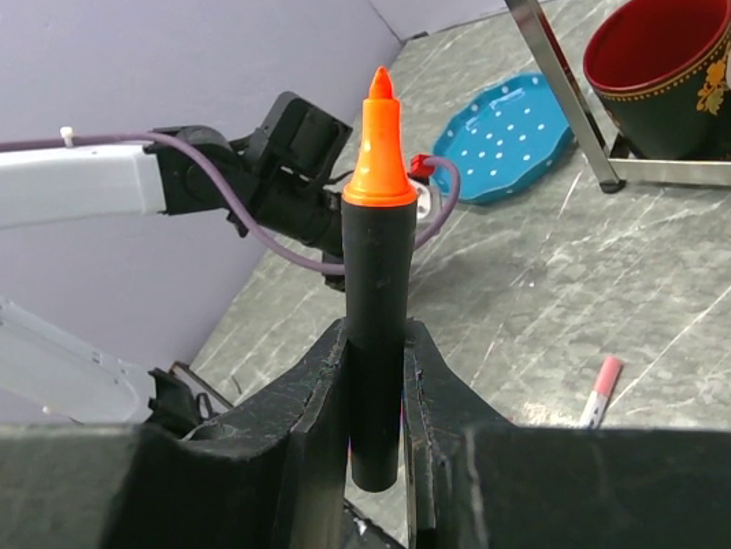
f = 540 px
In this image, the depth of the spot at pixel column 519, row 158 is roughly 59.5 centimetres.
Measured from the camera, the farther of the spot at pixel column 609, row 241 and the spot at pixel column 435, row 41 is the spot at pixel column 435, row 41.
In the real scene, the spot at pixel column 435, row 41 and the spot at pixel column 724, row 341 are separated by 73.7 centimetres, point to point.
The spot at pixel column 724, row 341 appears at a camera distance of 36.1 centimetres.
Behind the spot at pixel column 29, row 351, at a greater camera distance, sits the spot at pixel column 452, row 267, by 11.7 centimetres.
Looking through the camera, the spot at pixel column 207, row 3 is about 81.9 centimetres away.
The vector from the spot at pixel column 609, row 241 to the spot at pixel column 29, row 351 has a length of 51.1 centimetres.
